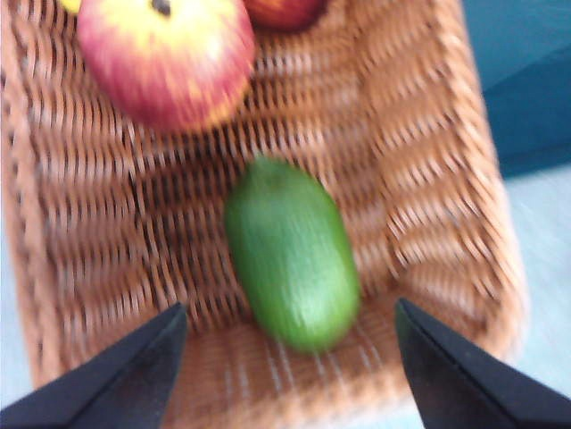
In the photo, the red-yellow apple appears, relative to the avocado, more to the left.
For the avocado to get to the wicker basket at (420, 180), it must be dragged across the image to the right.
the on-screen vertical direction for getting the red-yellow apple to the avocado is down
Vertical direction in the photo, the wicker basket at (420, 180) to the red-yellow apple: up.
